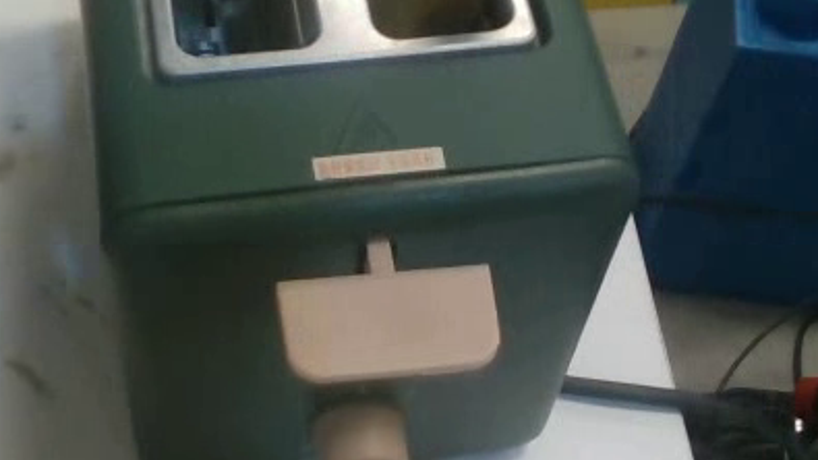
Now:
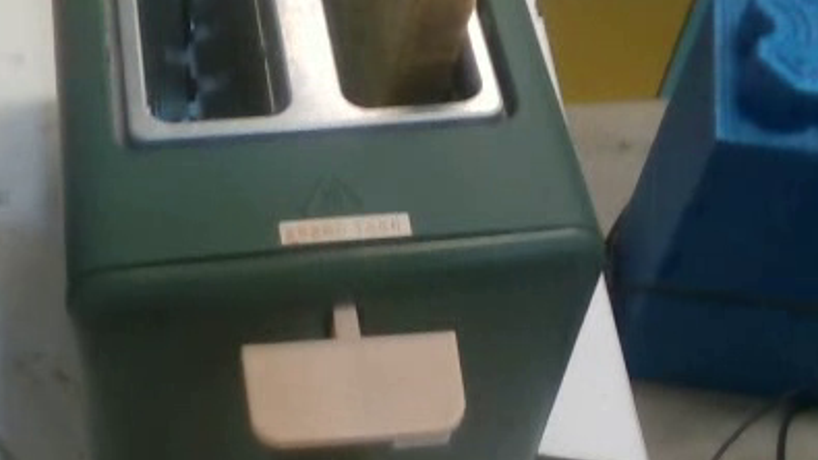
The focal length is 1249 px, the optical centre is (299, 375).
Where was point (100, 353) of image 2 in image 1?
[135, 290]
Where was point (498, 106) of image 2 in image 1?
[530, 34]
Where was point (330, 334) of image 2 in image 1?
[364, 269]
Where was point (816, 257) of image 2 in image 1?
out of view
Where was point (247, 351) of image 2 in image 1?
[282, 286]
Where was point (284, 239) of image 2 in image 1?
[318, 175]
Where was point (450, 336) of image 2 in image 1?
[484, 270]
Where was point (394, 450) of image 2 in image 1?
[425, 378]
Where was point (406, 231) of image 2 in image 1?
[440, 164]
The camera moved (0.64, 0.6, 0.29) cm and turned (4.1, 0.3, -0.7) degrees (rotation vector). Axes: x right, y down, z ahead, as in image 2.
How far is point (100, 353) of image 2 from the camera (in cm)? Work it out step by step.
Same point in image 1: (135, 290)
Lens distortion: small
With the camera's turn undone = (135, 290) rotated by (-4.1, -0.3, 0.7) degrees = (129, 377)
Disparity in x = 129 − 100 = 29 px
Pixels from centre = 129 − 299 = -170 px
Depth = (focal length × move right − pixels from centre × move ahead) ÷ disparity = (1249 × 0.64 − (-170) × 0.29) ÷ 29 = (799.36 − (-49.3)) ÷ 29 = 848.66 ÷ 29 = 29.3 cm
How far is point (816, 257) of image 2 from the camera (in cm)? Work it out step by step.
Same point in image 1: out of view, so can't triangulate
Estimated depth ≈ 94.3 cm
